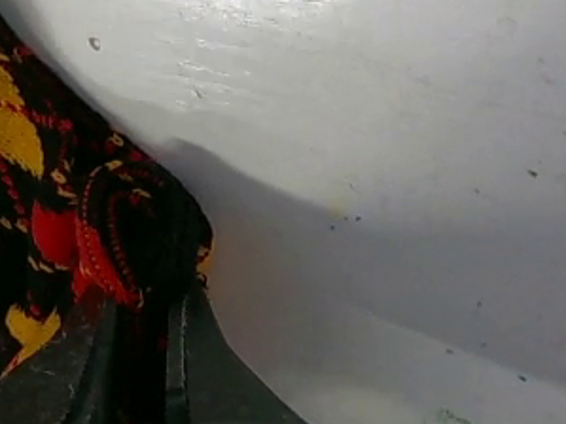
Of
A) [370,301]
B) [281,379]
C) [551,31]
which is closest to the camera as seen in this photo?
[551,31]

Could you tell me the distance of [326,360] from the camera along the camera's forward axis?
0.535 ft

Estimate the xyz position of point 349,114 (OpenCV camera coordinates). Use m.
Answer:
(0.011, -0.016, 0.126)

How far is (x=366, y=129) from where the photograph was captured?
0.126m

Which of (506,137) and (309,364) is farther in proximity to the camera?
(309,364)

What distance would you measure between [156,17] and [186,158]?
30 millimetres

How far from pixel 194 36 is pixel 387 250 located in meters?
0.052

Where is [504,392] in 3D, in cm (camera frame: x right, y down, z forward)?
(4.0, 3.3, 14.5)

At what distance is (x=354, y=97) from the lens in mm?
124

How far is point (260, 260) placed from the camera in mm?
156

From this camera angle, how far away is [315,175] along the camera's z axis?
137mm

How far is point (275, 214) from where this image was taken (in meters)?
0.146

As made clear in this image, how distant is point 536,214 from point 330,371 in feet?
0.205

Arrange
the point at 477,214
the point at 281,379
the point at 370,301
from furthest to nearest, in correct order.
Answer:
the point at 281,379
the point at 370,301
the point at 477,214

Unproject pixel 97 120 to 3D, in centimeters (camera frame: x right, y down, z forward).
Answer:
(-3.9, -1.9, 15.2)

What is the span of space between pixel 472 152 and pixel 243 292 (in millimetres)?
64

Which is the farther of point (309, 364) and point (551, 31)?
point (309, 364)

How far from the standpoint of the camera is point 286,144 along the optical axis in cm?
13.6

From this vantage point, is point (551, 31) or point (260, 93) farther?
point (260, 93)

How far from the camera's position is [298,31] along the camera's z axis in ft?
0.399

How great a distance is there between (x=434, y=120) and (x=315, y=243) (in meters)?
0.037

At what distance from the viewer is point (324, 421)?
17.5 centimetres

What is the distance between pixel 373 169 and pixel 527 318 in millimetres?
36
